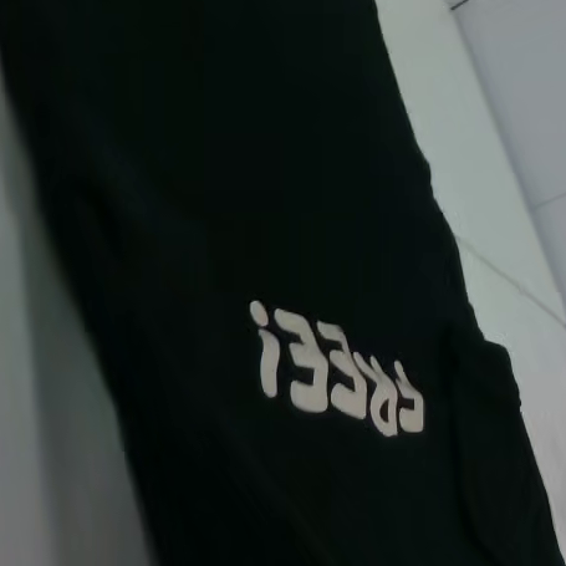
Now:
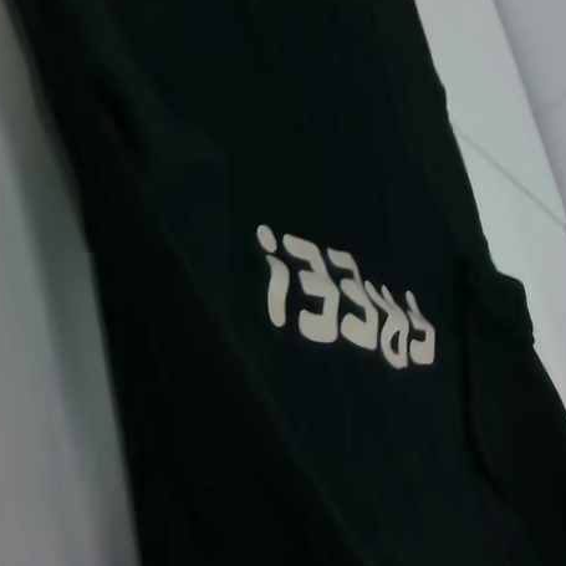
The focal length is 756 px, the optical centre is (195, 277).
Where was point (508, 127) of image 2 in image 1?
[503, 228]
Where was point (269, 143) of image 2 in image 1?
[269, 265]
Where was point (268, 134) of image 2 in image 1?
[267, 257]
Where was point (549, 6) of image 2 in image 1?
[539, 110]
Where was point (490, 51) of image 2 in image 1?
[483, 155]
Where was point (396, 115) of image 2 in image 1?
[391, 226]
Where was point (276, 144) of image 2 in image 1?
[276, 266]
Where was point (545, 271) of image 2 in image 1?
[547, 371]
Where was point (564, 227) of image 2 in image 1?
[564, 323]
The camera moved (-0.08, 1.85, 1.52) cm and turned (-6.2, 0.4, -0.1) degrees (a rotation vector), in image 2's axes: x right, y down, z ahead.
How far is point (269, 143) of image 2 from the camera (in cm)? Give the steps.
In image 1: (269, 265)
Lens distortion: small
Corrected for the turn = (269, 265) rotated by (6.2, -0.4, 0.1) degrees = (264, 183)
Parallax in y = 183 - 143 = 40 px
Pixels from centre = 183 - 277 = -94 px
Depth = (focal length * move down - pixels from centre * move ahead) / parallax = (756 * 1.85 - (-94) * 1.52) / 40 = (1398.6 - (-142.88)) / 40 = 1541.48 / 40 = 38.5 cm
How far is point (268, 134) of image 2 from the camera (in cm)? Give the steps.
In image 1: (267, 257)
Lens distortion: small
Corrected for the turn = (267, 257) rotated by (6.2, -0.4, 0.1) degrees = (262, 175)
Parallax in y = 175 - 134 = 41 px
Pixels from centre = 175 - 277 = -102 px
Depth = (focal length * move down - pixels from centre * move ahead) / parallax = (756 * 1.85 - (-102) * 1.52) / 41 = (1398.6 - (-155.04)) / 41 = 1553.64 / 41 = 37.9 cm
